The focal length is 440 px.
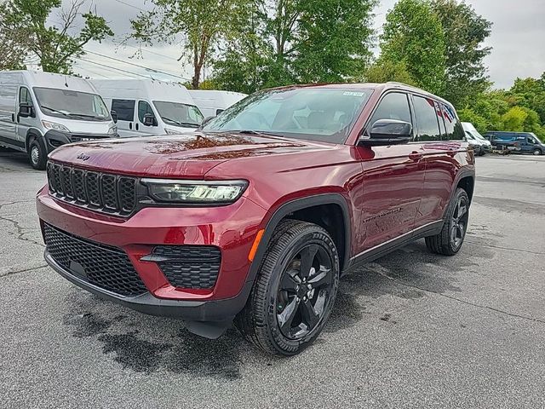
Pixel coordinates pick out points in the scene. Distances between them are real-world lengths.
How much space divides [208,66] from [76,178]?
18.6 metres

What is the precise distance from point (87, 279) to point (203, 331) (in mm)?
761

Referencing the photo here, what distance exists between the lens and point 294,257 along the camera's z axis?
2600mm

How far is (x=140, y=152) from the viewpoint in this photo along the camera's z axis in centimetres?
242

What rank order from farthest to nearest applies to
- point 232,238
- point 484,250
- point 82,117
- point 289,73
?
point 289,73 → point 82,117 → point 484,250 → point 232,238

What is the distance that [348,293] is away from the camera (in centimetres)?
375

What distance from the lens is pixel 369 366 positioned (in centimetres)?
260

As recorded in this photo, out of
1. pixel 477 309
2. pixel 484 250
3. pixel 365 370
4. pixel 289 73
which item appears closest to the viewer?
pixel 365 370

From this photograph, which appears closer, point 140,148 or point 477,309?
point 140,148

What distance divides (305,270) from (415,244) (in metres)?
3.30

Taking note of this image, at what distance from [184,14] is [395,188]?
16527 mm

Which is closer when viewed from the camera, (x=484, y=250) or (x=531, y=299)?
(x=531, y=299)

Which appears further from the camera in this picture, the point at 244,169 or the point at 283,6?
the point at 283,6

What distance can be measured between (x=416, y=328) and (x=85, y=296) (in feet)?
8.13

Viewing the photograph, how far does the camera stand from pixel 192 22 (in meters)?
17.5

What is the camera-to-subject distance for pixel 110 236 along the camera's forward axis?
89.3 inches

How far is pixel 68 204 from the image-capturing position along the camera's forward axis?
261 cm

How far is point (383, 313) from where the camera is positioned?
3.38 m

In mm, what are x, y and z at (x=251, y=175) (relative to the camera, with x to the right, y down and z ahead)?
(-108, -152, 2295)

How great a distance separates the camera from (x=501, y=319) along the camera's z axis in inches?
134

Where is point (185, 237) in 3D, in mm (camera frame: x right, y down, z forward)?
(-420, 158, 2131)

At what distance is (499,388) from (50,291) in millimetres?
3162

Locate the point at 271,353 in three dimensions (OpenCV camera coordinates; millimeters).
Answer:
(-7, 862, 2568)
